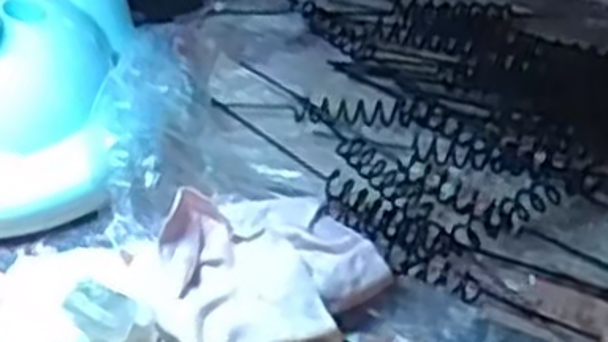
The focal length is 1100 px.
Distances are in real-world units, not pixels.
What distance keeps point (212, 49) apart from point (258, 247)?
16.1 centimetres

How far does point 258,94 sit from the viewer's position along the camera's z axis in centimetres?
51.5

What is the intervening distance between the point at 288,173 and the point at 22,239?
11.5 centimetres

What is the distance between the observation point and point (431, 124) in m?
0.497

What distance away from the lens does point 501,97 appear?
1.683ft

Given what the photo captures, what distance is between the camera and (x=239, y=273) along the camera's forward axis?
414 mm

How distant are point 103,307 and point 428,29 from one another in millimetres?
247

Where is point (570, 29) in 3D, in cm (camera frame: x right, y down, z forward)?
(13.1, -6.9, 55.1)

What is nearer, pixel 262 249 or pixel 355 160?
pixel 262 249

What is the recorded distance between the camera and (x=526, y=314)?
415 mm

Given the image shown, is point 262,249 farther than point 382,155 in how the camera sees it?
No

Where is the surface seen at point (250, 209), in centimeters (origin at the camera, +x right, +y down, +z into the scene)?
(-2.1, 1.5, 42.9)

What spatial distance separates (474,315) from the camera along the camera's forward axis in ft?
1.352

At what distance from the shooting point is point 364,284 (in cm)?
40.3

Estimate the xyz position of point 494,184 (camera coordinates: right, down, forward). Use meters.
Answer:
(0.080, 0.006, 0.466)

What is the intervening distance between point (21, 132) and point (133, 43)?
0.261 feet

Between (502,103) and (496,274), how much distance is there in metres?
0.108

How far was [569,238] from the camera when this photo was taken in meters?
0.443

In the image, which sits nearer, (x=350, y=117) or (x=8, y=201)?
(x=8, y=201)

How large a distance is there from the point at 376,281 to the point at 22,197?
0.150 metres

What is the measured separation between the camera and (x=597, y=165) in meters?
0.478
